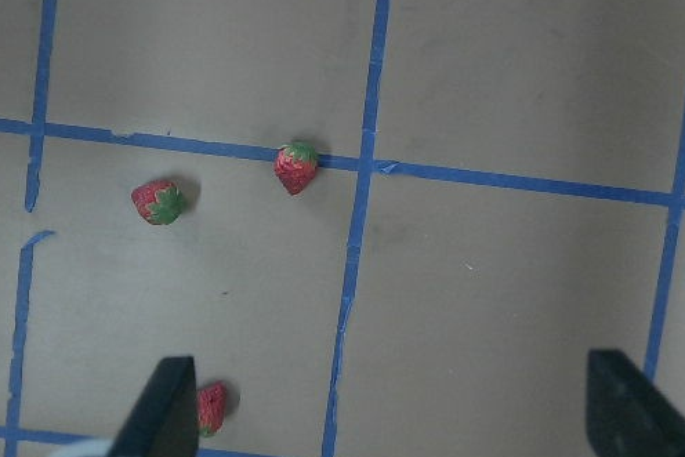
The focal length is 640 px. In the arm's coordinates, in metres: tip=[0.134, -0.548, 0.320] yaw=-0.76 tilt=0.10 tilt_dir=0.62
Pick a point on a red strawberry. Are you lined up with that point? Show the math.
Red strawberry: pixel (296, 166)
Spot straight below the gripper: (352, 210)
Offset right in the picture ≈ -0.039 m
Offset up in the picture ≈ 0.036 m
Picture right, in the arm's axes = (cos(yaw), sin(yaw)) = (cos(-0.76), sin(-0.76)) = (0.725, -0.689)
Picture up, in the arm's axes = (-sin(yaw), cos(yaw)) = (0.689, 0.725)
Move = offset right * picture right + offset up * picture up = -0.039 * (0.725, -0.689) + 0.036 * (0.689, 0.725) = (-0.003, 0.053) m
Goal = tip + move = (0.134, -0.548) + (-0.003, 0.053) = (0.131, -0.495) m
Distance to move = sqrt((-0.003)^2 + 0.053^2) = 0.053 m
Lined up (within 0.02 m)? 0.053 >= 0.02, so no
